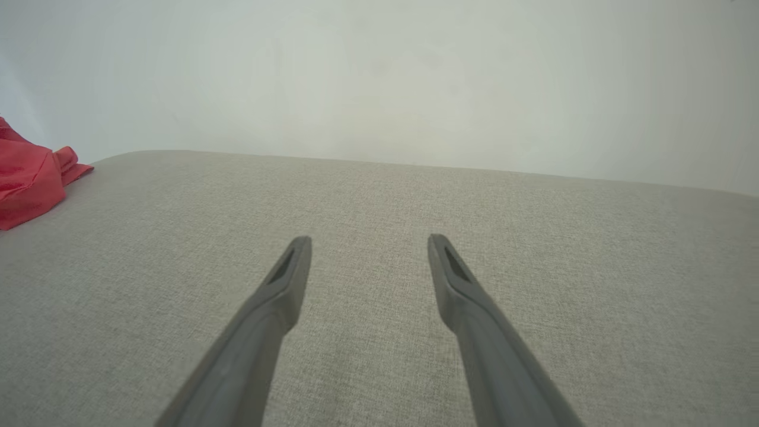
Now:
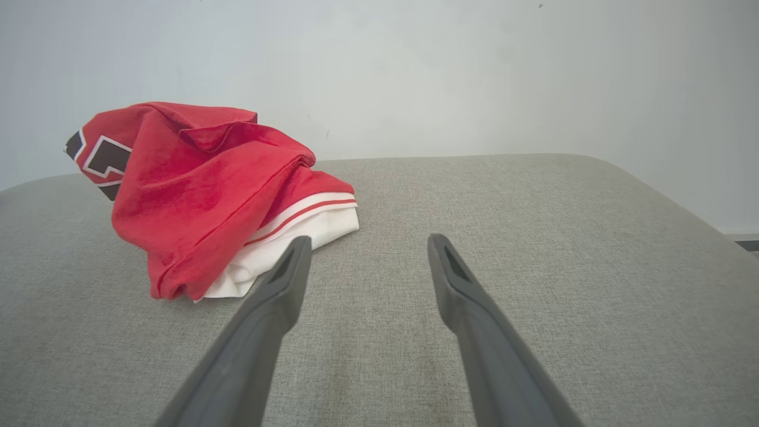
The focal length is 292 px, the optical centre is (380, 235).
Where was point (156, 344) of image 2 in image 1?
hidden
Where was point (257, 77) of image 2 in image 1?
[358, 66]
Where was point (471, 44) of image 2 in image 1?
[623, 41]
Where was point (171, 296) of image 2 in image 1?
hidden
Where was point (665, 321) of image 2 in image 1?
out of view
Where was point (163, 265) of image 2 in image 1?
hidden
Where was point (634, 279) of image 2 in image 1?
out of view
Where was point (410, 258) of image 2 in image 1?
[575, 337]
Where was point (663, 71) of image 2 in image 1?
out of view
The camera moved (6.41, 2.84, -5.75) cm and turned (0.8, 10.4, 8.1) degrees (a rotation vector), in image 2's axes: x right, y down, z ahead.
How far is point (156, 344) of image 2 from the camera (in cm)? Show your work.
Match in image 1: hidden, so can't triangulate
Estimated depth ≈ 19.0 cm
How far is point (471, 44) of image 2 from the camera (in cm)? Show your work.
Match in image 1: (623, 41)
Lens distortion: too large to triangulate
Estimated depth ≈ 50.0 cm
